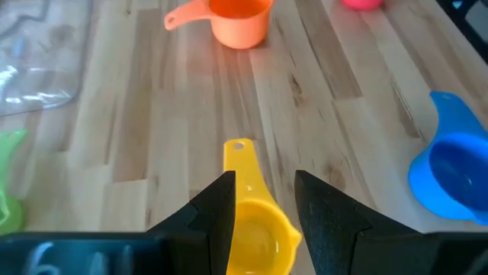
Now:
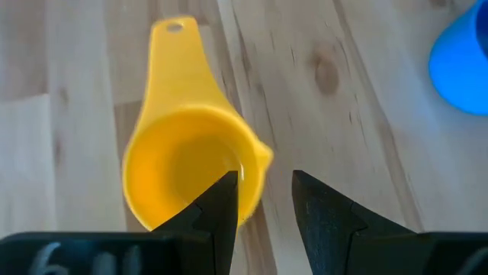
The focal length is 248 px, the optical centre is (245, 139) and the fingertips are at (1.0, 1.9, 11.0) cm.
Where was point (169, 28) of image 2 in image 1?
[235, 146]
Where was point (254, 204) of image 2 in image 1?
[288, 272]
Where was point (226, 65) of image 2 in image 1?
[267, 169]
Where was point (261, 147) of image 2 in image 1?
[294, 231]
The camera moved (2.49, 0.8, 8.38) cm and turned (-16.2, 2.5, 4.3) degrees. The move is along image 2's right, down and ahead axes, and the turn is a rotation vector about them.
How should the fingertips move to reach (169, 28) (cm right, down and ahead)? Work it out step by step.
In image 1: (235, 146)
Lens distortion: small
Without the rotation = (235, 146) rotated by (16.2, -2.5, -4.3) degrees = (221, 76)
Disparity in x = 221 − 169 = 52 px
Pixels from centre = 221 − 245 = -24 px
Depth = (focal length × move right − pixels from centre × move ahead) ÷ disparity = (248 × 2.49 − (-24) × 8.38) ÷ 52 = (617.52 − (-201.12)) ÷ 52 = 818.64 ÷ 52 = 15.7 cm
Right of the camera = (x − centre x) × depth ÷ focal length = (169 − 245) × 15.7 ÷ 248 = -4.8 cm
Down from the camera = (y − centre y) × depth ÷ focal length = (28 − 139) × 15.7 ÷ 248 = -7.0 cm
From the fingertips = (right, down, depth) − fingertips = (-4.8, -7.0, 15.7) − (1.0, 1.9, 11.0) = (-5.8, -8.9, 4.7) cm
Between the fingers? no
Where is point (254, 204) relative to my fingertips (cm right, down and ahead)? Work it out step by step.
In image 1: (288, 272)
Lens distortion: small
Without the rotation = (288, 272) rotated by (16.2, -2.5, -4.3) degrees = (280, 188)
Disparity in x = 280 − 254 = 26 px
Pixels from centre = 280 − 245 = 35 px
Depth = (focal length × move right − pixels from centre × move ahead) ÷ disparity = (248 × 2.49 − 35 × 8.38) ÷ 26 = (617.52 − 293.3) ÷ 26 = 324.22 ÷ 26 = 12.5 cm
Right of the camera = (x − centre x) × depth ÷ focal length = (254 − 245) × 12.5 ÷ 248 = 0.5 cm
Down from the camera = (y − centre y) × depth ÷ focal length = (204 − 139) × 12.5 ÷ 248 = 3.3 cm
From the fingertips = (right, down, depth) − fingertips = (0.5, 3.3, 12.5) − (1.0, 1.9, 11.0) = (-0.5, 1.4, 1.5) cm
Between the fingers? maybe
